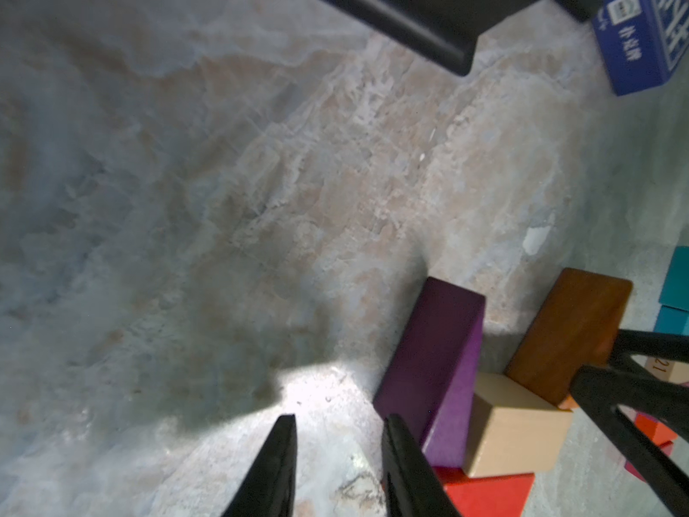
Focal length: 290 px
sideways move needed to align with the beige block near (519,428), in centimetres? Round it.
right 7
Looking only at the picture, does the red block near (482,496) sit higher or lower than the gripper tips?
lower
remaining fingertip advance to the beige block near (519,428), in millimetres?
15
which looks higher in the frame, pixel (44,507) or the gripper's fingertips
the gripper's fingertips
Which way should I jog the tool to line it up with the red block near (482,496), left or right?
right
